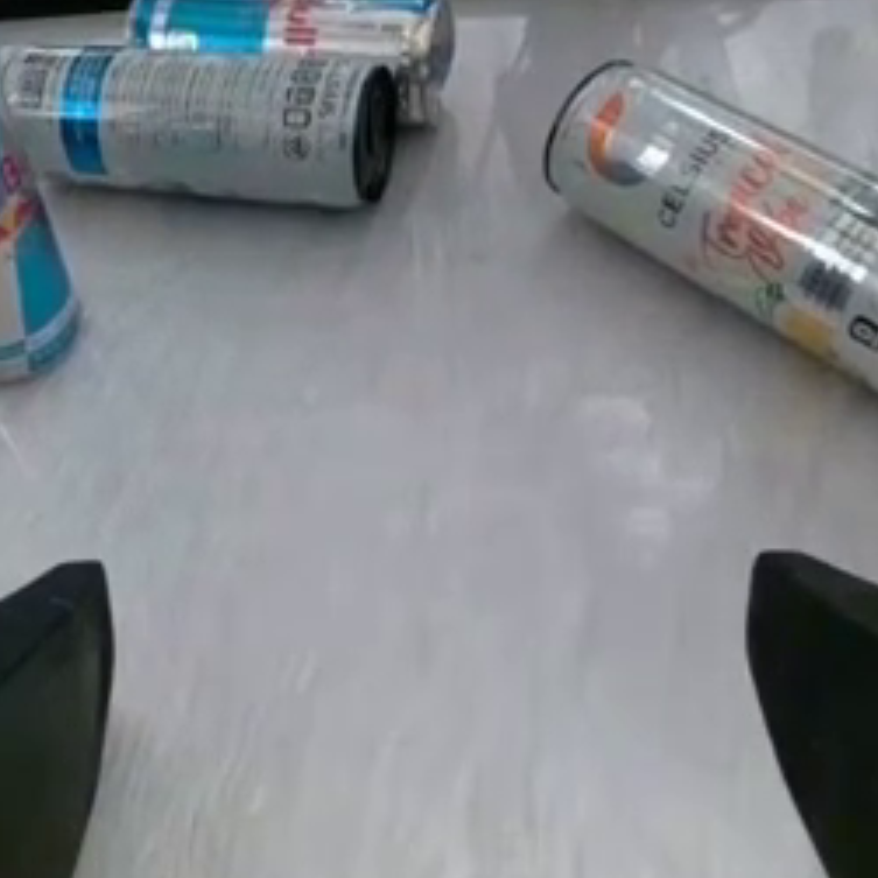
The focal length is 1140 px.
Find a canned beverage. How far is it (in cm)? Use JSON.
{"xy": [841, 260], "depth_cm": 33.9}
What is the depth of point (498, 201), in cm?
45.2
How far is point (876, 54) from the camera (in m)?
0.483
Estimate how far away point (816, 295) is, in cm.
34.5
